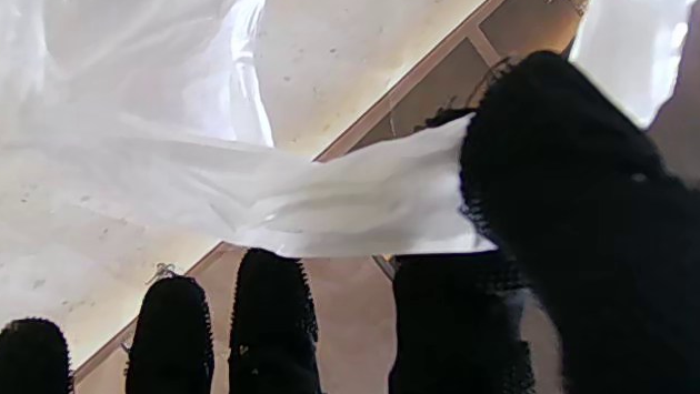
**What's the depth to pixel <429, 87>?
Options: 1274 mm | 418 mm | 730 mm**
730 mm

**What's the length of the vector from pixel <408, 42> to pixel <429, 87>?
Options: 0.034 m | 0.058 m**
0.058 m

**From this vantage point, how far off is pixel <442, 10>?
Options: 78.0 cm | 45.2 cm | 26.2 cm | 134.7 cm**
78.0 cm

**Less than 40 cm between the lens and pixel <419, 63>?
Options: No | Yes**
No

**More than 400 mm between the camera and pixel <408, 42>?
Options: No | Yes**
Yes

